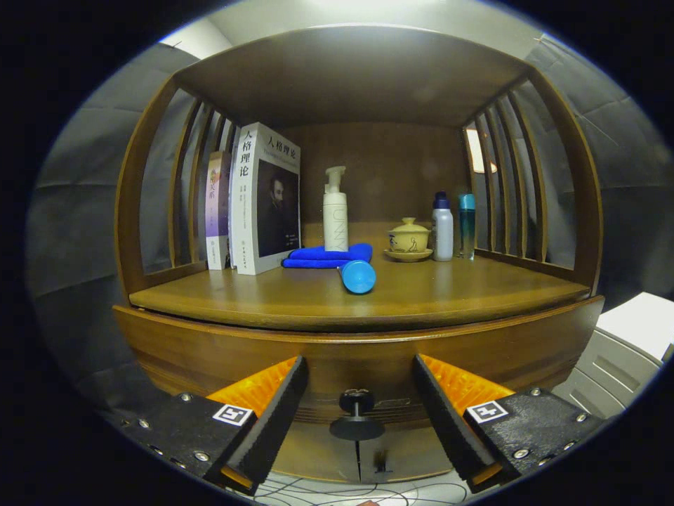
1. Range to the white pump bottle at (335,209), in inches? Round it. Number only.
15
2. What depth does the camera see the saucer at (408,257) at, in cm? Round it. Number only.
37
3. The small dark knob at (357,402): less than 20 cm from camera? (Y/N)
Y
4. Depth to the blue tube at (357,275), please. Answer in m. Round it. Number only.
0.22
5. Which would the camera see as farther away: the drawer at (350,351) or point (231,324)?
point (231,324)
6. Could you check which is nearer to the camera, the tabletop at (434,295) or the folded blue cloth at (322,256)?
tabletop
